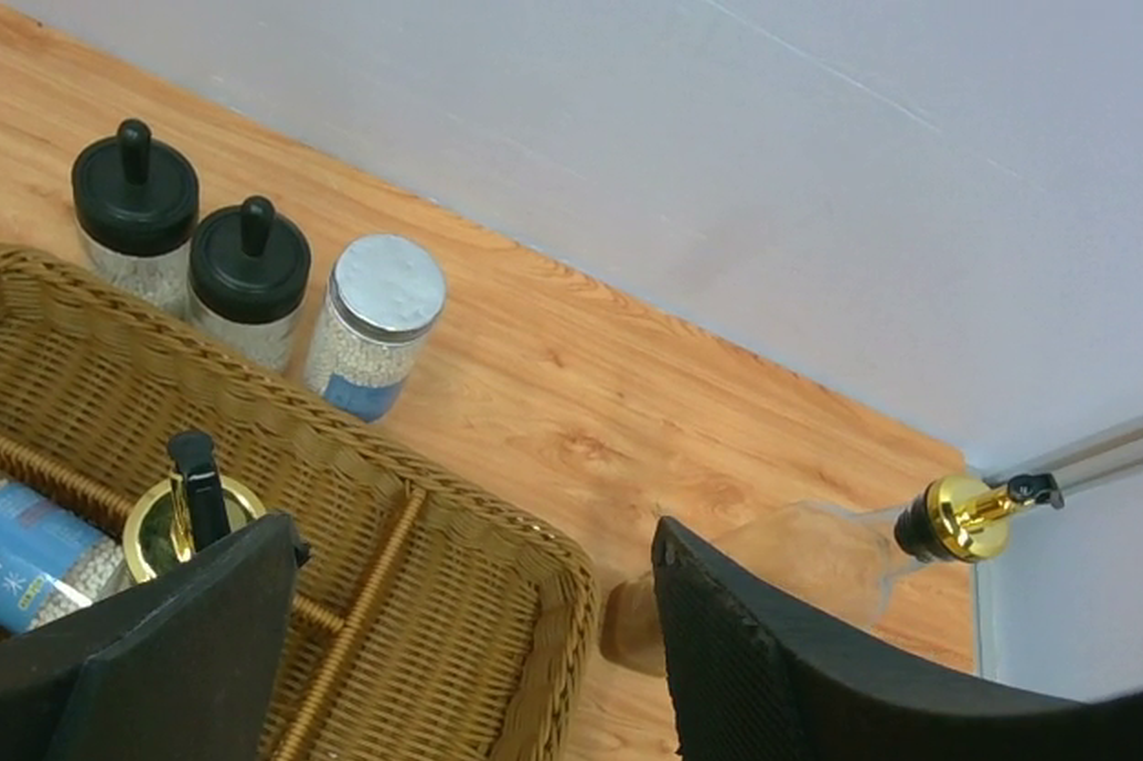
A string stretched from the wicker basket seen at (17, 357) to the grey lid seen at (388, 282) would measure 0.23 metres.
The estimated width of the grey lid seen at (388, 282) is 0.06 metres.
Relative to the camera, the grey lid seen at (388, 282) sits at a depth of 0.39 metres.
